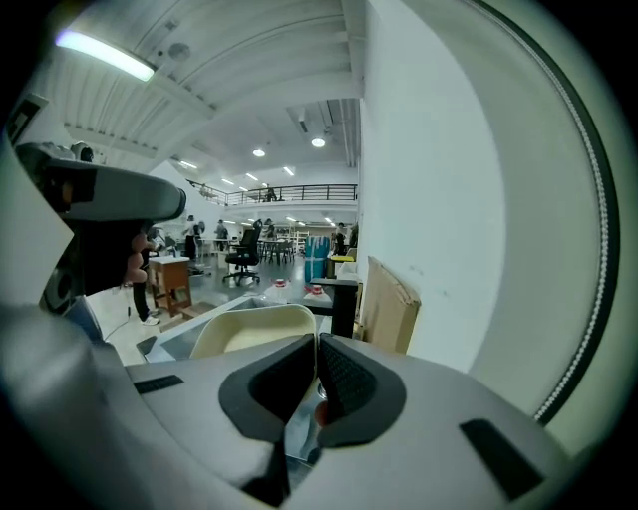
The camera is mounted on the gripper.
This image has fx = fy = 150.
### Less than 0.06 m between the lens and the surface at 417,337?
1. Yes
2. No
2.

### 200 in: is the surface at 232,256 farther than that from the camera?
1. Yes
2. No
2.

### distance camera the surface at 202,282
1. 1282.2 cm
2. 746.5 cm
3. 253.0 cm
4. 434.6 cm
3.

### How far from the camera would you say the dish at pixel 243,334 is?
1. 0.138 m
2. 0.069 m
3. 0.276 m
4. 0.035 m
1.

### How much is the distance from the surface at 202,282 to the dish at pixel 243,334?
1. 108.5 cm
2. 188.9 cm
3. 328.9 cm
3.

